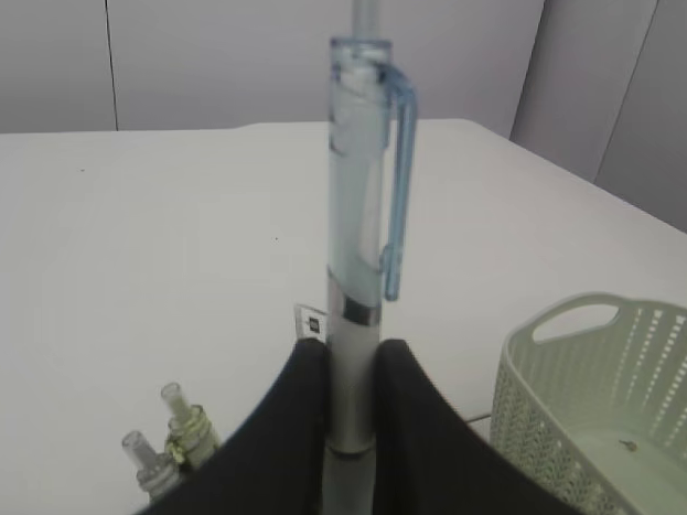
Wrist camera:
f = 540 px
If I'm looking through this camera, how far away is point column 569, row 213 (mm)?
657 mm
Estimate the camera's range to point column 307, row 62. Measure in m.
0.866 m
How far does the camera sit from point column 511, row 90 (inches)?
43.9 in
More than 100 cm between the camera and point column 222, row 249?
No
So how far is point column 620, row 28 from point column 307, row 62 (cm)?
56.4 cm
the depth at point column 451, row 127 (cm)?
92.7 cm
